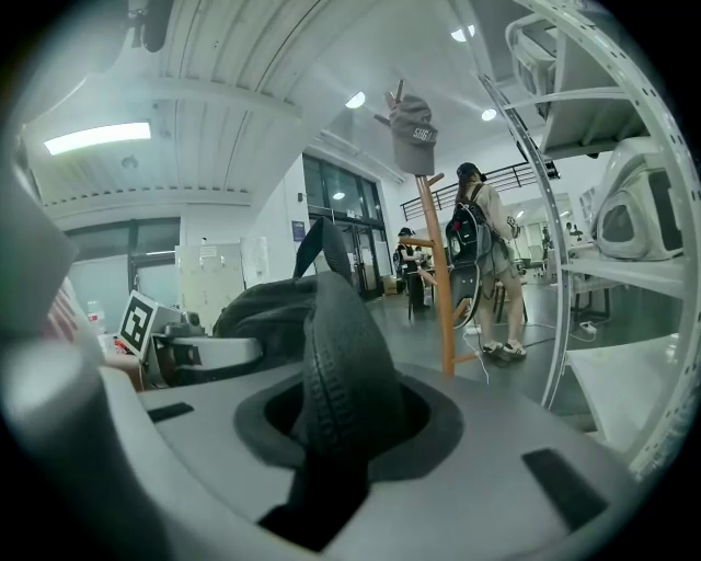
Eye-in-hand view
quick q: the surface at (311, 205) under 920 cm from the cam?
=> yes
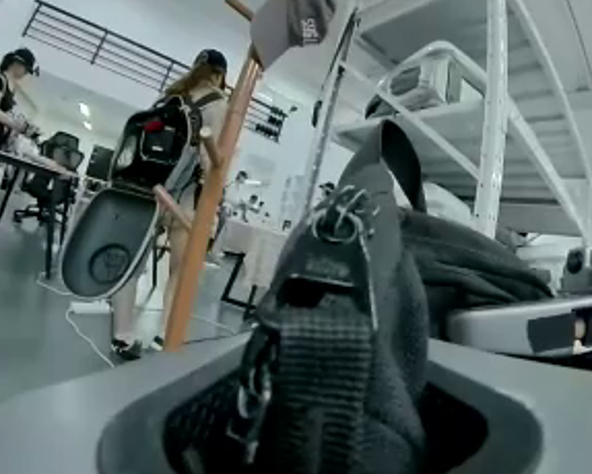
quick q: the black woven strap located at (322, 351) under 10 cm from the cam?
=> yes
